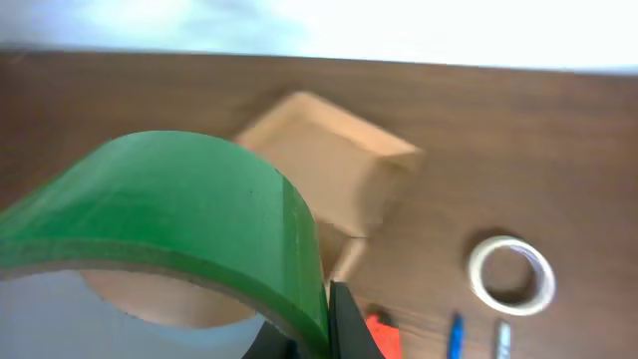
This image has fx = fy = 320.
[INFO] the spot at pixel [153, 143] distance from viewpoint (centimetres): 8.6
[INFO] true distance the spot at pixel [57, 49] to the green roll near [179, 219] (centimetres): 90.8
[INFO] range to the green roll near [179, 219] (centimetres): 6.3
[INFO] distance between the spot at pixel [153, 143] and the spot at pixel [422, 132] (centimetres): 47.1
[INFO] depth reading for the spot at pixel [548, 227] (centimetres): 43.1
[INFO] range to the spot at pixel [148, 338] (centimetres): 12.0
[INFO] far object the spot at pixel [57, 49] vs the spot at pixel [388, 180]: spot at pixel [57, 49]
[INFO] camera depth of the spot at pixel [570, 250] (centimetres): 41.8
